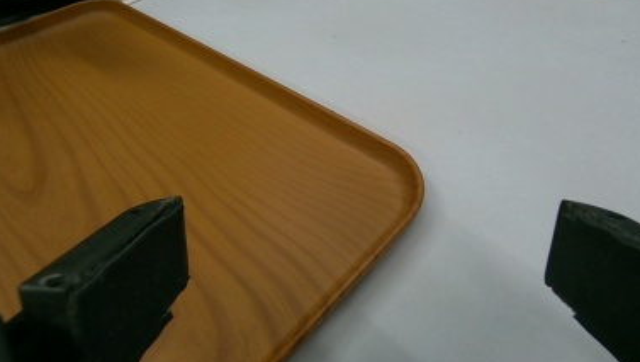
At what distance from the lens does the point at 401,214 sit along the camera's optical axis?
6.72 inches

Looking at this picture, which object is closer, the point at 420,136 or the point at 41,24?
the point at 420,136

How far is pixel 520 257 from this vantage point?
0.16m

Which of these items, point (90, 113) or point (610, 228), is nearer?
point (610, 228)

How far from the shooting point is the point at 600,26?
0.27 meters

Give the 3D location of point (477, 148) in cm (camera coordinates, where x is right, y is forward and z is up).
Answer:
(8.7, 20.0, 1.8)

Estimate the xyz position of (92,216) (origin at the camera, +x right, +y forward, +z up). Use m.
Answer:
(-0.115, 0.188, -0.018)

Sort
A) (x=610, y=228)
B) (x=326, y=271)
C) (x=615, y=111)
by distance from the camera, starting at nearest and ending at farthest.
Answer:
(x=610, y=228), (x=326, y=271), (x=615, y=111)

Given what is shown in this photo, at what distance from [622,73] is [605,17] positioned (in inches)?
3.01

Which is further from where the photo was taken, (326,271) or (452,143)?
(452,143)

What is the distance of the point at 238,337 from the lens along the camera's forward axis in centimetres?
14.2

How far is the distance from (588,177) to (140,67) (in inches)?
11.79

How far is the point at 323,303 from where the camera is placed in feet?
0.48

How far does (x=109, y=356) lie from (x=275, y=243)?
0.350 feet

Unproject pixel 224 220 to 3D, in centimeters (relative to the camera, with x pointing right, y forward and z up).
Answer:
(-4.6, 17.9, -1.9)

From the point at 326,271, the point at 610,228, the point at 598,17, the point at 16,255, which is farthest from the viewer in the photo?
the point at 598,17

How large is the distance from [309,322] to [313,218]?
2.04 inches

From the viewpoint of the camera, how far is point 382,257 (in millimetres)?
162

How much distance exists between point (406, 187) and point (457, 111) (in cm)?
7.3

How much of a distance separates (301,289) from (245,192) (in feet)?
0.20

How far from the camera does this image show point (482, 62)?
25.2 cm

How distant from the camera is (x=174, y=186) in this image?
0.646ft

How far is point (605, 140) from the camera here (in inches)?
7.69
